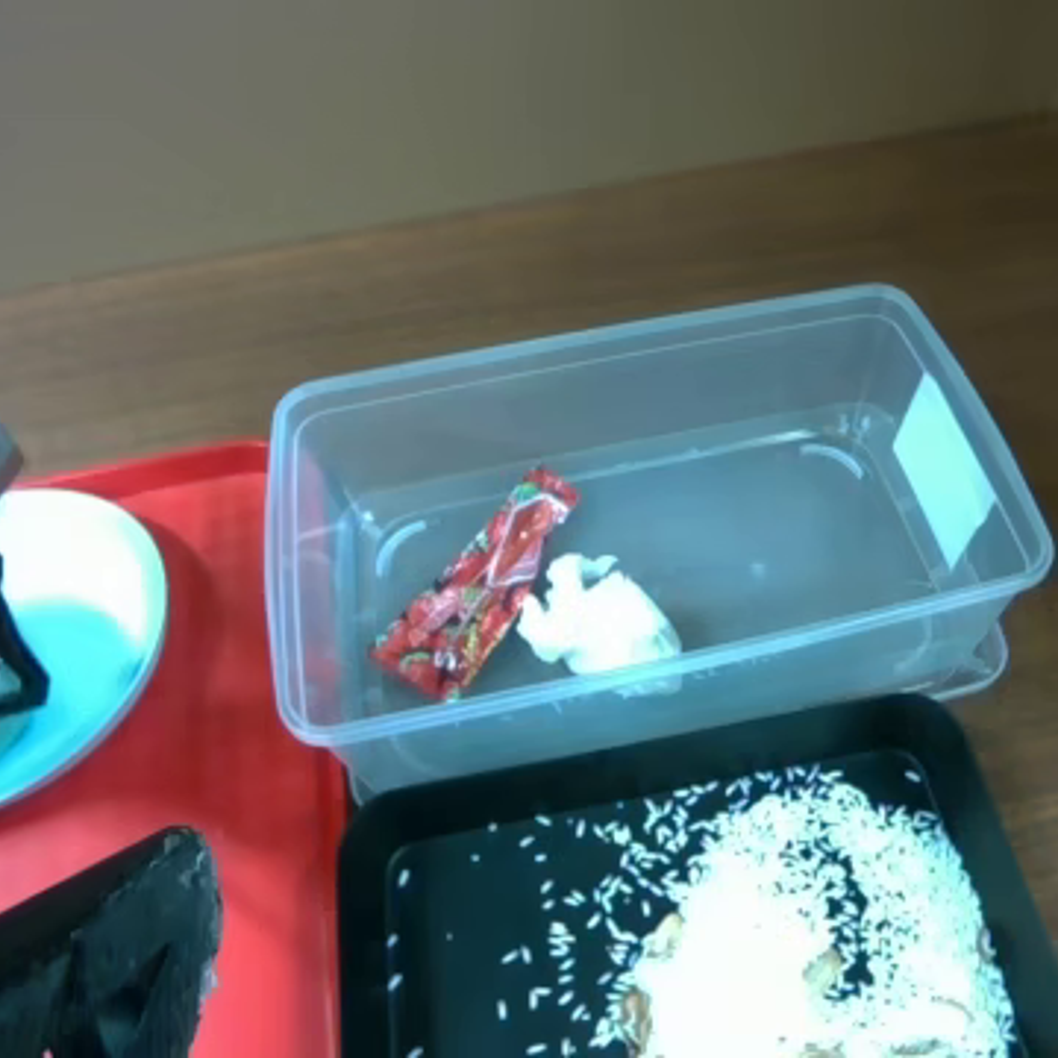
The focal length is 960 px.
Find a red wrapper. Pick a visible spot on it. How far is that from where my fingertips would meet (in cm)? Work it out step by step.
Where the fingertips would meet: at (671, 876), depth ≈ 9.5 cm
Red wrapper: at (436, 645), depth ≈ 45.7 cm
Forward = object depth − fingertip depth = 45.7 − 9.5 = 36.2 cm
Right of the fingertips ≈ -11.3 cm
Down from the fingertips ≈ 2.2 cm
Straight-line distance = √(forward² + right² + down²) = √(36.2² + (-11.3)² + 2.2²) = 38.0 cm
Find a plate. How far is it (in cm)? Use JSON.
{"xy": [83, 571], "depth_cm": 49.7}
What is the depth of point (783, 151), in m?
0.714
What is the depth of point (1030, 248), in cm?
65.8
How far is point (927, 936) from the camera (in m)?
0.398
